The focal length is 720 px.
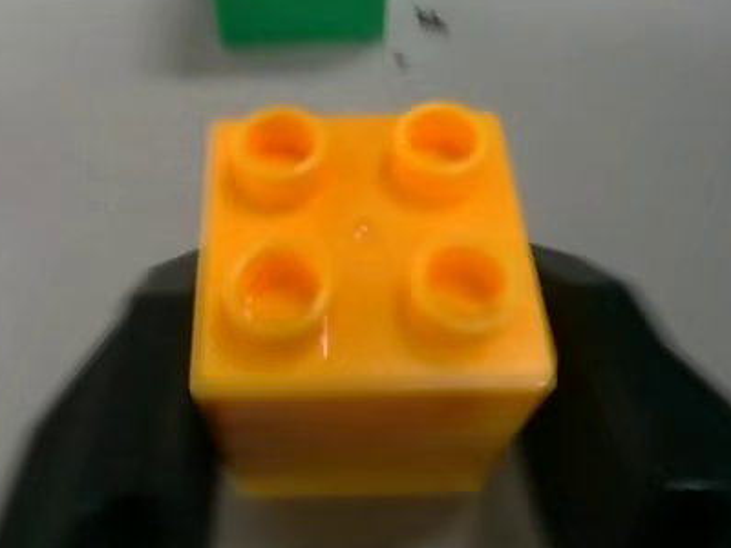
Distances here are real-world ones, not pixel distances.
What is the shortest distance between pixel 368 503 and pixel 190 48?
3.53 inches

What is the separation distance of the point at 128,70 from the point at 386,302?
0.085m

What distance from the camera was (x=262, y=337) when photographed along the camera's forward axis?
65 mm

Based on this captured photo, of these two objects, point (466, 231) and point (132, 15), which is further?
point (132, 15)

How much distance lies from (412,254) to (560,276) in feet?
0.076

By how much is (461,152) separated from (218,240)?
28 mm

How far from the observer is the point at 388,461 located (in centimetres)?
8.3

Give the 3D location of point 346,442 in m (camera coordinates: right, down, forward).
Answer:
(-0.002, 0.018, 0.077)

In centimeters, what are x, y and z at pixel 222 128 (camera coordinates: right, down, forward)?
(-1.6, -1.7, 8.1)

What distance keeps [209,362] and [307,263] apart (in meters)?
0.013

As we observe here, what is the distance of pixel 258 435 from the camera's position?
7.4 cm

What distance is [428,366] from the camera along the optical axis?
6.7 centimetres

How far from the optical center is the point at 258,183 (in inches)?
2.87

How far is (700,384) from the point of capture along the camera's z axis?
0.073 meters

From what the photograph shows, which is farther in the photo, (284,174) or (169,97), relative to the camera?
(169,97)

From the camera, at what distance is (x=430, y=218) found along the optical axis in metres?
0.076

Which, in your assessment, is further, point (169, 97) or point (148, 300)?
point (169, 97)

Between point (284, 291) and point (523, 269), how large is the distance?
2.4 centimetres

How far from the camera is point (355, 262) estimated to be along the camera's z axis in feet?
0.237

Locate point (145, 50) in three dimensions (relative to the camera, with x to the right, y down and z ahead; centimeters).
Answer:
(-4.2, -4.2, 13.1)

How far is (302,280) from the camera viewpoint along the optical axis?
0.229ft
